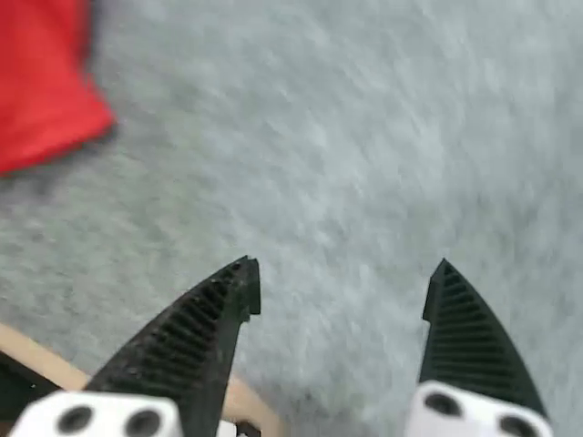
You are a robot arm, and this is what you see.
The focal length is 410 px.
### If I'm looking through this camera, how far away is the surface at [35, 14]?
It's 187 mm away.

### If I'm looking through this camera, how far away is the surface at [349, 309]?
It's 235 mm away.

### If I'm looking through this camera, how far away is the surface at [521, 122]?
It's 205 mm away.

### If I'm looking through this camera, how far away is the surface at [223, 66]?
It's 197 mm away.

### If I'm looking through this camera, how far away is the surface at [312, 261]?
It's 226 mm away.

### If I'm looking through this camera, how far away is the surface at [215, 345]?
It's 96 mm away.

